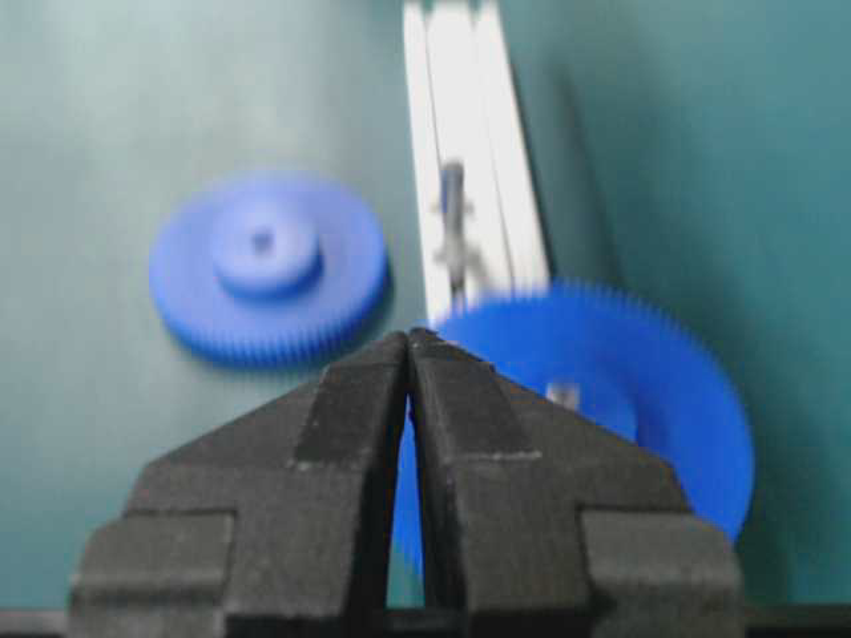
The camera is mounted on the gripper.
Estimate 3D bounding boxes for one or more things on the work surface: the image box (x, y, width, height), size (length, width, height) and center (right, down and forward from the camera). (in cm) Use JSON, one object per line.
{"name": "blue plastic gear", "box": [149, 174, 238, 192], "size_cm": [12.2, 11.6, 2.8], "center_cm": [-8.2, -3.3, 44.6]}

